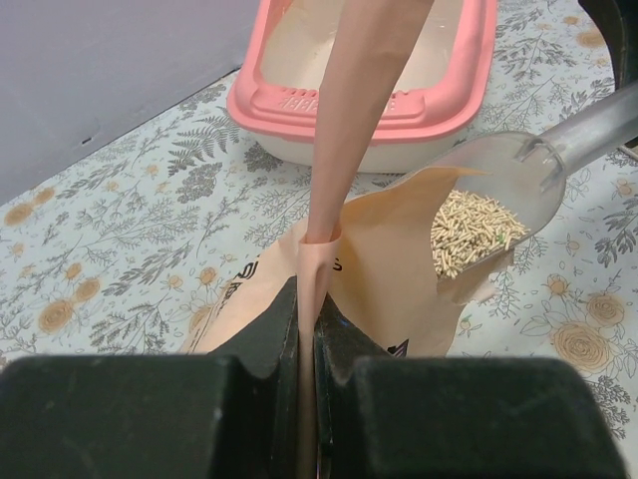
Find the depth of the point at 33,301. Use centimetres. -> Roughly 44.0 cm from the viewpoint.
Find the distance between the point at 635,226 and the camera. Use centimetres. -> I'd say 36.0 cm.
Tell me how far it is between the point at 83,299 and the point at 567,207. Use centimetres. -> roughly 51.8 cm
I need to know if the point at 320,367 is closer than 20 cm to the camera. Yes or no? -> yes
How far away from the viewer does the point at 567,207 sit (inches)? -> Close to 15.1 in.
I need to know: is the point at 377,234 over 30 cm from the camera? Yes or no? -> no
